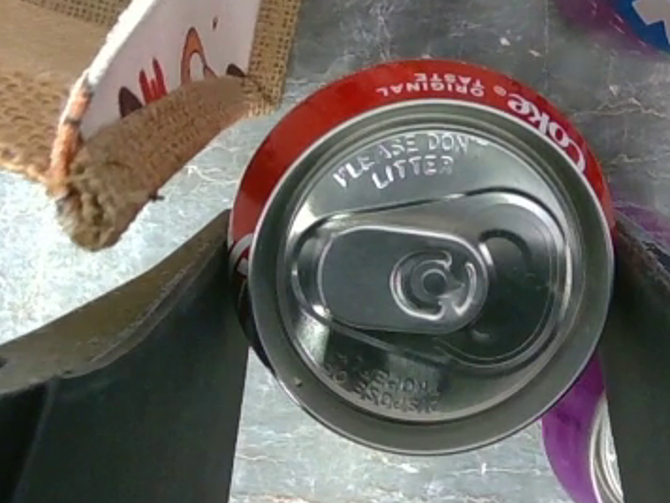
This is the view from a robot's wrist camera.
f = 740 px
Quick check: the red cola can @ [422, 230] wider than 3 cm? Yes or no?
yes
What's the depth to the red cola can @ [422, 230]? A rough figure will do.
~0.11 m
